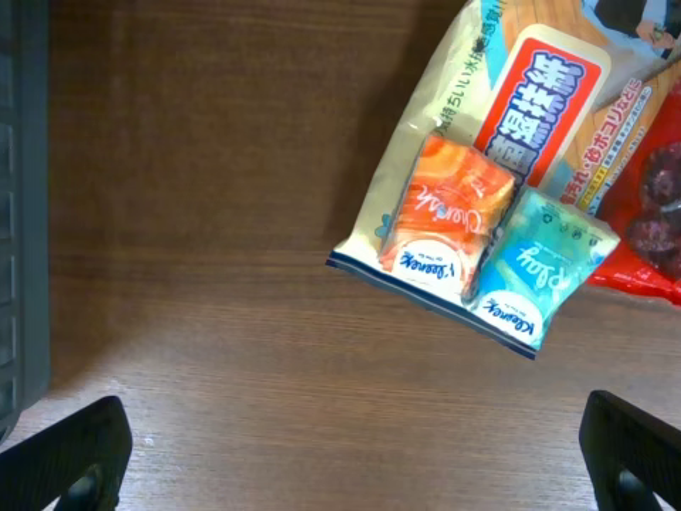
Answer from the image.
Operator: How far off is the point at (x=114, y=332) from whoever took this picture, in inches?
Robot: 12.6 in
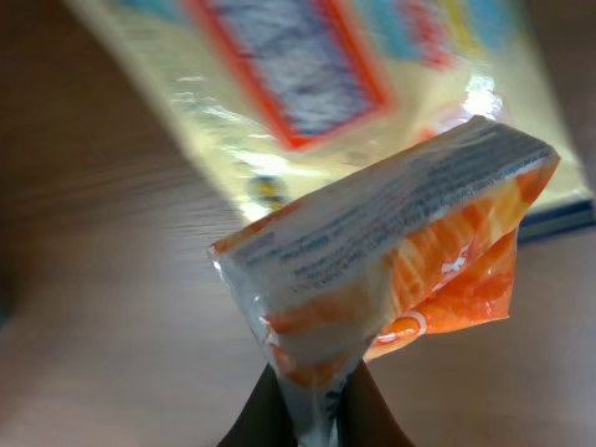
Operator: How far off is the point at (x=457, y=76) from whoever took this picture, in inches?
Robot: 5.7 in
